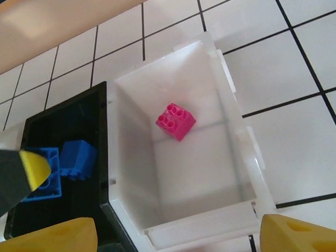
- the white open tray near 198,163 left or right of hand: Right
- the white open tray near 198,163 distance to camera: 11.2 inches
